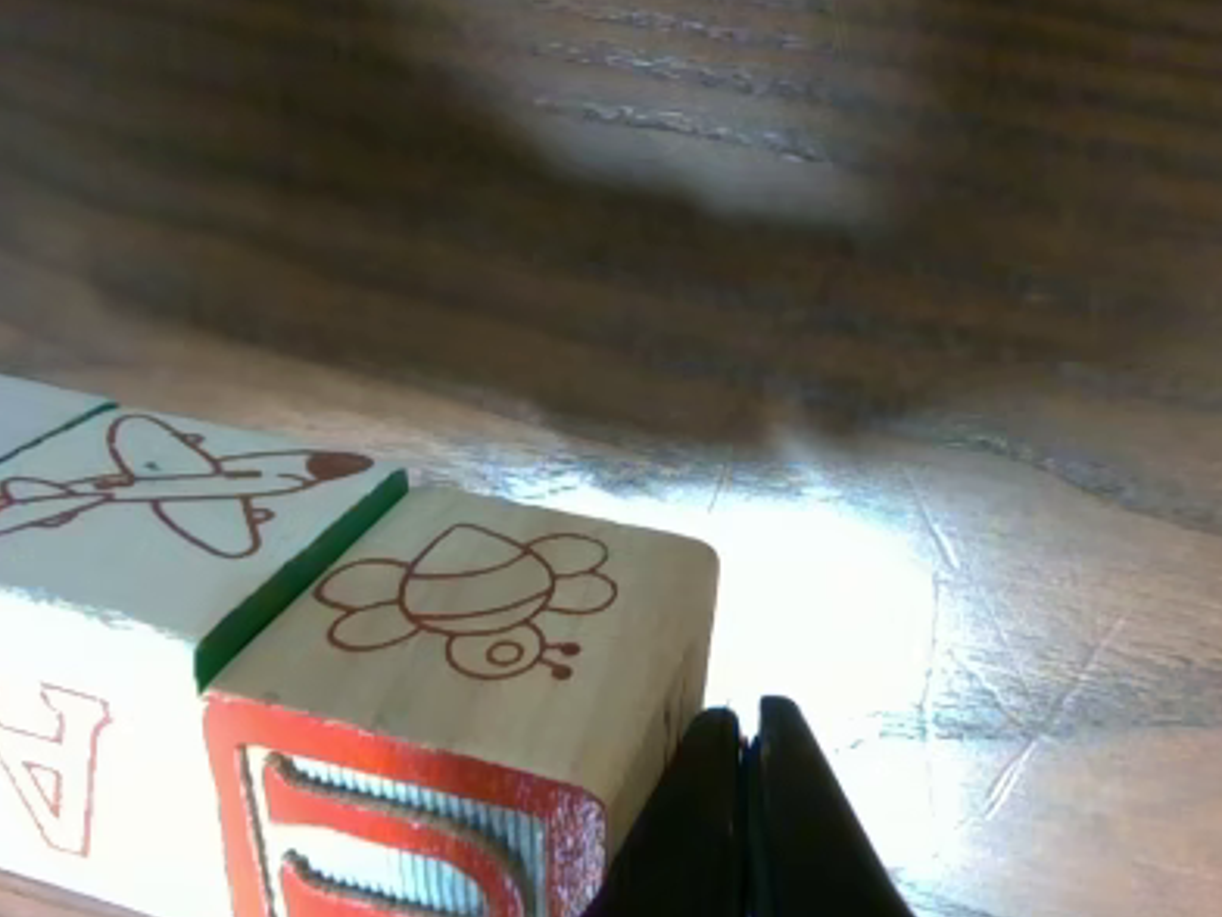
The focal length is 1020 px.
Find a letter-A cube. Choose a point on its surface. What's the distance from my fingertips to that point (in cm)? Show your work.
Where the fingertips would meet: at (721, 791), depth ≈ 9.5 cm
Letter-A cube: at (57, 597), depth ≈ 8.3 cm
Forward = object depth − fingertip depth = 8.3 − 9.5 = -1.2 cm
Right of the fingertips ≈ -5.5 cm
Down from the fingertips ≈ -2.0 cm
Distance = √(forward² + right² + down²) = √((-1.2)² + (-5.5)² + (-2.0)²) = 6.0 cm
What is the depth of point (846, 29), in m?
0.105
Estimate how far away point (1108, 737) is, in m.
0.126
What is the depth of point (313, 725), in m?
0.078
